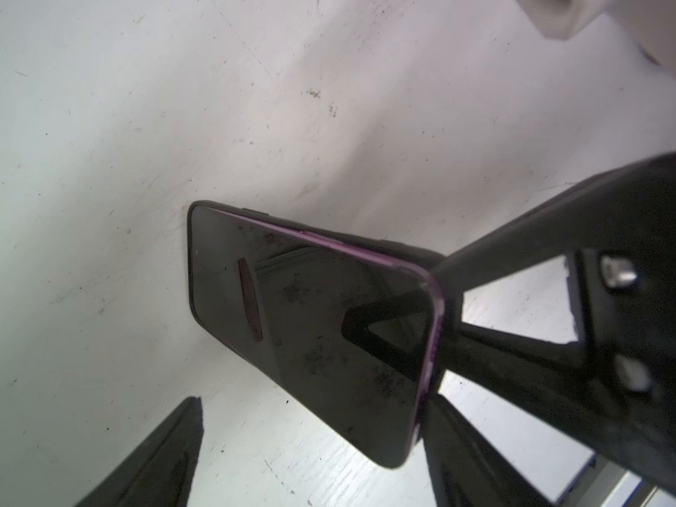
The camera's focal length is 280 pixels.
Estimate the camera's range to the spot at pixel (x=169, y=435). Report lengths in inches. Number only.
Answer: 2.8
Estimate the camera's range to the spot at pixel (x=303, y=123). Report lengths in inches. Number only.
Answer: 7.6
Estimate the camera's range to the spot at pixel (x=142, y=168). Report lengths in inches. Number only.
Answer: 7.4
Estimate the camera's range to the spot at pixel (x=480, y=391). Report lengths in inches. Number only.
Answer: 7.4
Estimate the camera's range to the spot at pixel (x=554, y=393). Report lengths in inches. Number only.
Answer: 3.1
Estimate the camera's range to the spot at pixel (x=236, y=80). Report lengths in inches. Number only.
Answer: 7.6
